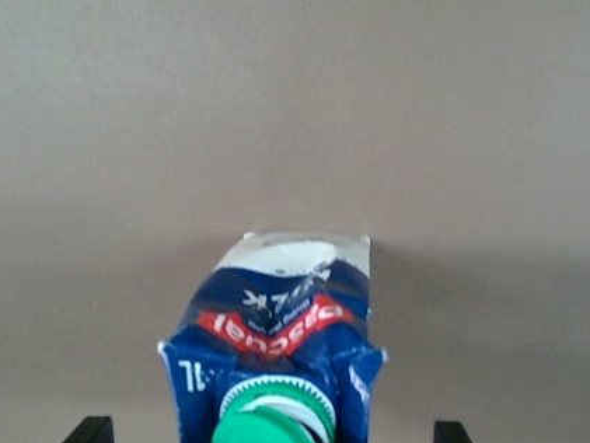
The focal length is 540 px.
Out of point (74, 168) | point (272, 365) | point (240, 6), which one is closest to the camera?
point (272, 365)

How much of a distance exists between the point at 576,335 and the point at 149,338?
0.26m

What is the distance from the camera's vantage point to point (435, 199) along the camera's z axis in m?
0.31

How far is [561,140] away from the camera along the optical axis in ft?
0.98

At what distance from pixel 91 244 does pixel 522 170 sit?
0.26m

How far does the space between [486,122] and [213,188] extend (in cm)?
16.1

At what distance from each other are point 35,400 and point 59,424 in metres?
0.02

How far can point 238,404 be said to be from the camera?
0.459 feet

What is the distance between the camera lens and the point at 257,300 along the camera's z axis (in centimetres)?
18.3

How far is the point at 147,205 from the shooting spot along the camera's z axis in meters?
0.33

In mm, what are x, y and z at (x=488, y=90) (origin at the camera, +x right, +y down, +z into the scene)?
(108, -73, 300)

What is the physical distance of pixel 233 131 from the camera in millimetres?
317

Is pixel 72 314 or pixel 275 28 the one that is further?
pixel 72 314

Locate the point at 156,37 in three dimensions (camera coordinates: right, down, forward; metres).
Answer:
(-0.079, -0.105, 0.313)

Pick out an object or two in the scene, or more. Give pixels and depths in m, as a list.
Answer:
- carton [276,346]: 0.160 m

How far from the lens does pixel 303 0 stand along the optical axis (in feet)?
0.99

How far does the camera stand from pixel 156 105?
12.57 inches

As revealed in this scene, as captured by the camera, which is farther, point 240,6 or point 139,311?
point 139,311
